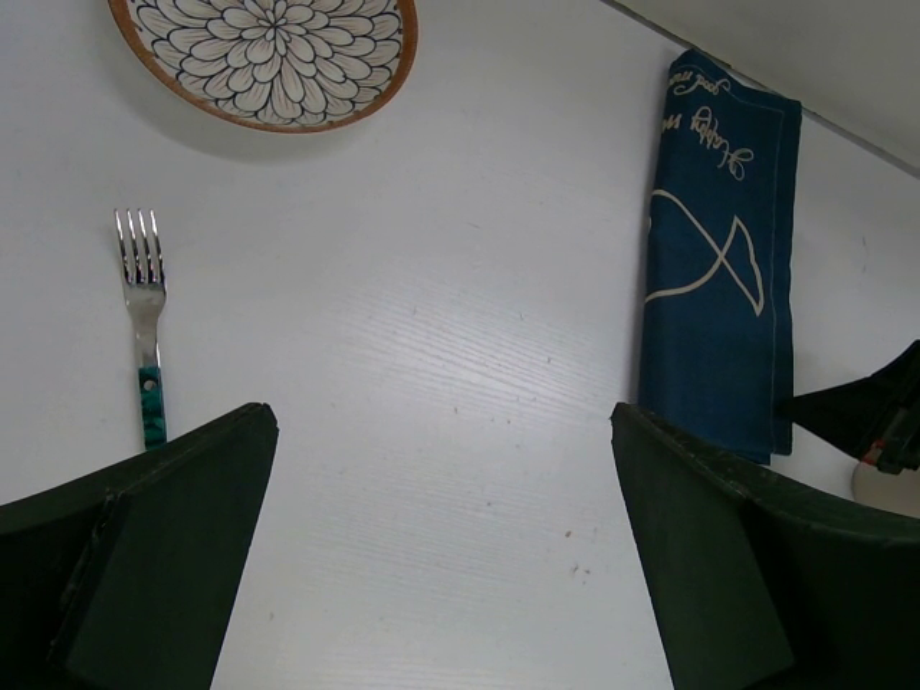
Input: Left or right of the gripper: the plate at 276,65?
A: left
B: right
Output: A
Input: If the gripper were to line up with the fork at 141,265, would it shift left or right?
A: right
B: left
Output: B
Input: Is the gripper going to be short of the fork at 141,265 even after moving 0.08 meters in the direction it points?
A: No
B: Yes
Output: B
